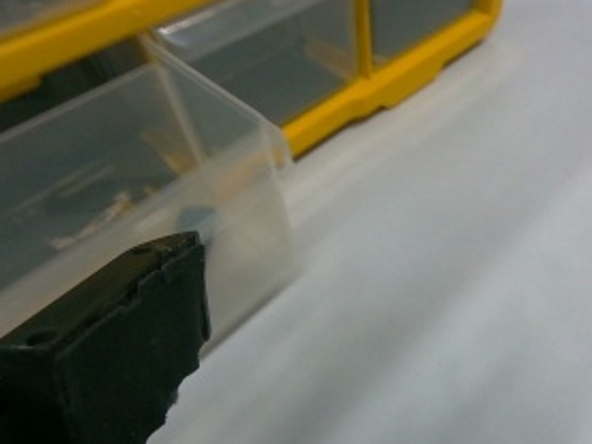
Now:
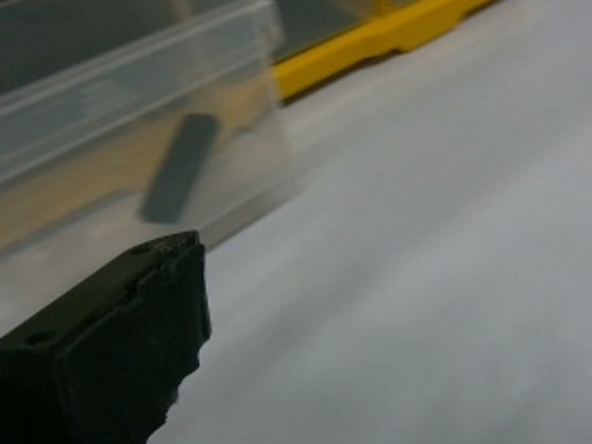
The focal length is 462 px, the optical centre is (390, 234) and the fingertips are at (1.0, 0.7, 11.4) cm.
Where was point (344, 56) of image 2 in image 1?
[331, 121]
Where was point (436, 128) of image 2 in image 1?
[429, 192]
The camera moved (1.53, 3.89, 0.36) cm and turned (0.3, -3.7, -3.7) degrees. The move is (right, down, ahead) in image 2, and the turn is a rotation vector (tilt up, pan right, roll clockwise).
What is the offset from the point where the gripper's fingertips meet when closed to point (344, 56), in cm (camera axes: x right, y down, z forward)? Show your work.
In image 1: (331, 121)
Lens distortion: small
With the camera's turn undone = (331, 121) rotated by (-0.3, 3.7, 3.7) degrees = (368, 122)
Disparity in y = 122 - 56 = 66 px
Pixels from centre = 122 - 234 = -112 px
Depth = (focal length · move down - pixels from centre · move ahead) / disparity = (462 · 3.89 - (-112) · 0.36) / 66 = (1797.18 - (-40.32)) / 66 = 1837.5 / 66 = 27.8 cm
Right of the camera = (x - centre x) · depth / focal length = (344 - 390) · 27.8 / 462 = -2.8 cm
Down from the camera = (y - centre y) · depth / focal length = (56 - 234) · 27.8 / 462 = -10.7 cm
Offset = (right, down, depth) - fingertips = (-2.8, -10.7, 27.8) - (1.0, 0.7, 11.4) = (-3.8, -11.4, 16.4) cm
Would the fingertips close on that exact spot? no
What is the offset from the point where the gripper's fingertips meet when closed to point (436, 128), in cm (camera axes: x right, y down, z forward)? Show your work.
In image 1: (429, 192)
Lens distortion: small
With the camera's turn undone = (429, 192) rotated by (-0.3, 3.7, 3.7) degrees = (462, 198)
Disparity in y = 198 - 128 = 70 px
Pixels from centre = 198 - 234 = -36 px
Depth = (focal length · move down - pixels from centre · move ahead) / disparity = (462 · 3.89 - (-36) · 0.36) / 70 = (1797.18 - (-12.96)) / 70 = 1810.14 / 70 = 25.9 cm
Right of the camera = (x - centre x) · depth / focal length = (436 - 390) · 25.9 / 462 = 2.6 cm
Down from the camera = (y - centre y) · depth / focal length = (128 - 234) · 25.9 / 462 = -5.9 cm
Offset = (right, down, depth) - fingertips = (2.6, -5.9, 25.9) - (1.0, 0.7, 11.4) = (1.6, -6.6, 14.5) cm
Would the fingertips close on that exact spot? no
